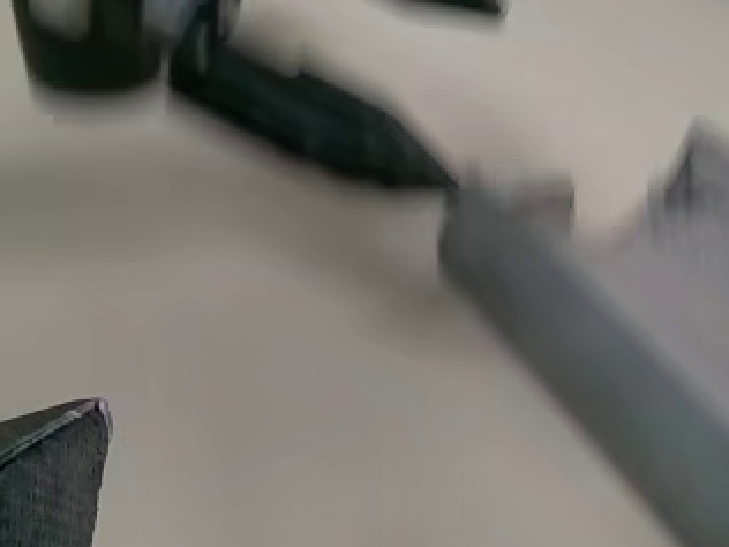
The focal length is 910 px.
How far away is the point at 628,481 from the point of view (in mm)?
237

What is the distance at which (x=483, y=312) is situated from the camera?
294 mm

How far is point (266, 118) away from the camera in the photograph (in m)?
0.240

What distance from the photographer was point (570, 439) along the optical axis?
25.0 centimetres

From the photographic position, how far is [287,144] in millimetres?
243

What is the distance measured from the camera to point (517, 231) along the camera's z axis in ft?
0.943
